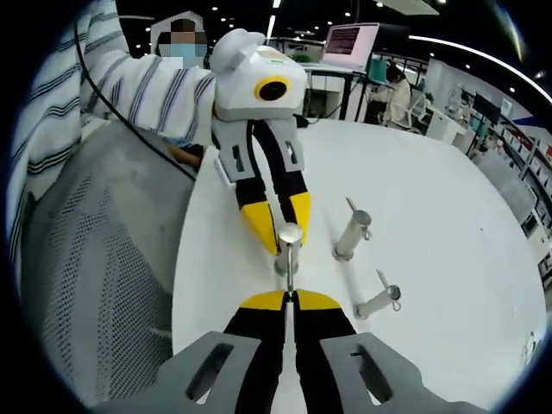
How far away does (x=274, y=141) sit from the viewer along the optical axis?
0.166 m

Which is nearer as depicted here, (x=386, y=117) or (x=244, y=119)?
(x=244, y=119)

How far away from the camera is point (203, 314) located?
143mm

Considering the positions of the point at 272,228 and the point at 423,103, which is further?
the point at 423,103

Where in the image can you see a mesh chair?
(103, 285)

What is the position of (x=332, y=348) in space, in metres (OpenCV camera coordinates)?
(0.016, 0.048, 0.048)

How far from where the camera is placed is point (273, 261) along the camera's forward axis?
7.49 inches

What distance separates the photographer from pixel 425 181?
0.329m

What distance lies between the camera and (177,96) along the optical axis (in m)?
0.152

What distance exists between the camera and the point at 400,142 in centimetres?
46.6

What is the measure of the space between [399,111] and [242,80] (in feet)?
7.665

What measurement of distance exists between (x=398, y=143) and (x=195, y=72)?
54.5cm

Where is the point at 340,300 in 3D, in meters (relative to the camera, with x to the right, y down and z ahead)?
(0.055, 0.092, 0.163)

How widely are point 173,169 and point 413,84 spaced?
5.716 m

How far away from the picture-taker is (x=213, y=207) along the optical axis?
0.239 metres

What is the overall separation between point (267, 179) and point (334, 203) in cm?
10.9

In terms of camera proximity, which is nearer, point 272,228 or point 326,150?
point 272,228

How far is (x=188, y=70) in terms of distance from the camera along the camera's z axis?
14.1 cm
